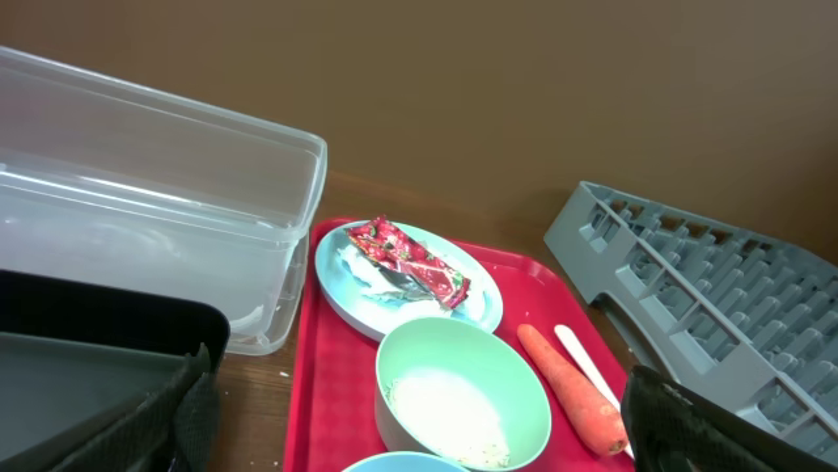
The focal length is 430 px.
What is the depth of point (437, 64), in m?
0.521
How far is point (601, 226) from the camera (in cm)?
52.0
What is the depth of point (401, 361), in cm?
29.7
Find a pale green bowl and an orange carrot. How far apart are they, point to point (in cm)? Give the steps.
Pale green bowl: at (435, 342), depth: about 31.2 cm
Orange carrot: at (592, 413), depth: about 31.0 cm
Gap across the image: about 12.7 cm
Depth gap = 31.2 - 31.0 = 0.2 cm
Distance = sqrt(gap across the image^2 + depth gap^2) = sqrt(12.7^2 + 0.2^2) = 12.7 cm
